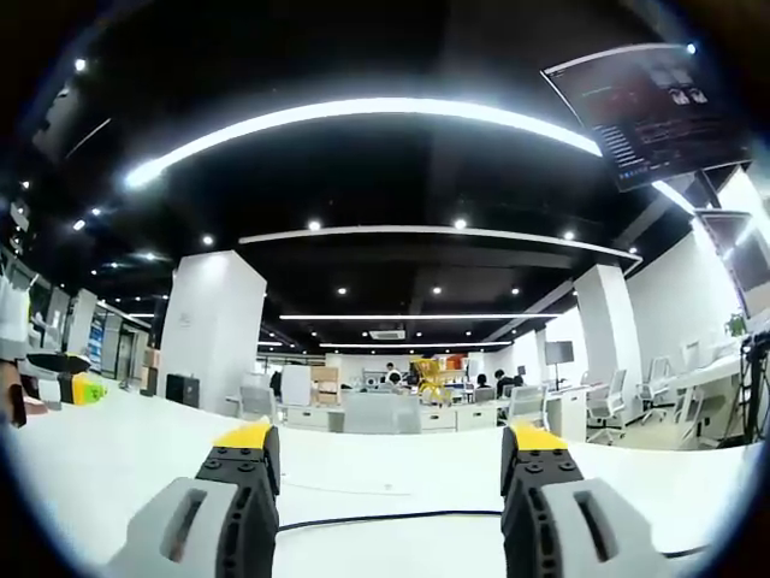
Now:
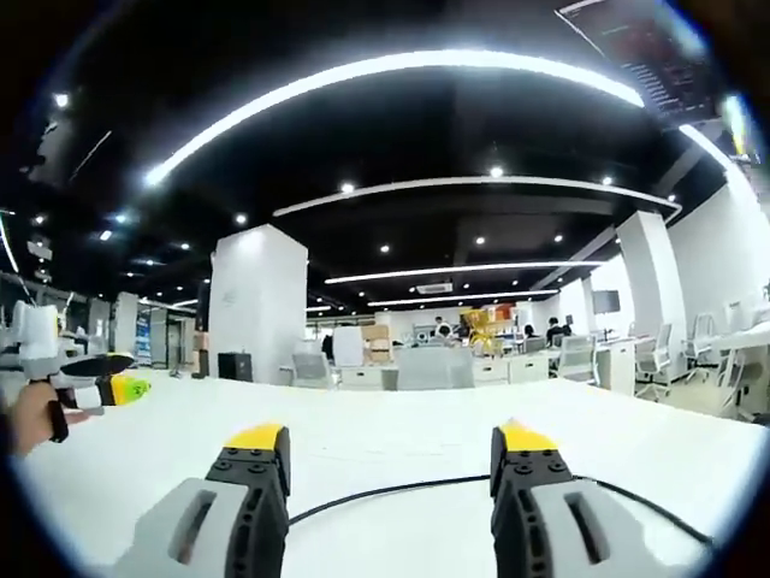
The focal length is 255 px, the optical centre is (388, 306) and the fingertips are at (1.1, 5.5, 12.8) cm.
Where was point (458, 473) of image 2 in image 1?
[424, 509]
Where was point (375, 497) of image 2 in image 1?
[345, 524]
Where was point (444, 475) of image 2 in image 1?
[408, 510]
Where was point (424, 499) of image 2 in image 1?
[393, 528]
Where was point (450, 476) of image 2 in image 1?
[416, 510]
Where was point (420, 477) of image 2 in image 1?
[384, 511]
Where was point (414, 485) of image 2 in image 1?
[381, 517]
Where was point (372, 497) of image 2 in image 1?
[342, 524]
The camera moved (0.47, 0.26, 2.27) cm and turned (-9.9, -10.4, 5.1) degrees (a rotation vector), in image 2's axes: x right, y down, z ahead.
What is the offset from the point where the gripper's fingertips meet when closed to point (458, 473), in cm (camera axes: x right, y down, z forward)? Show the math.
In image 1: (424, 509)
Lens distortion: too large to triangulate
Depth ≈ 27.9 cm
Right of the camera ≈ 9.5 cm
Down from the camera ≈ 22.6 cm
Offset = (right, down, depth) - fingertips = (9.5, 22.6, 27.9) - (1.1, 5.5, 12.8) = (8.4, 17.1, 15.1) cm
Between the fingers? no
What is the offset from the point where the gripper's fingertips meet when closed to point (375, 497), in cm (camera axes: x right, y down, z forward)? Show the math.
In image 1: (345, 524)
Lens distortion: too large to triangulate
Depth ≈ 23.4 cm
Right of the camera ≈ -1.4 cm
Down from the camera ≈ 22.3 cm
Offset = (right, down, depth) - fingertips = (-1.4, 22.3, 23.4) - (1.1, 5.5, 12.8) = (-2.5, 16.8, 10.6) cm
Between the fingers? no
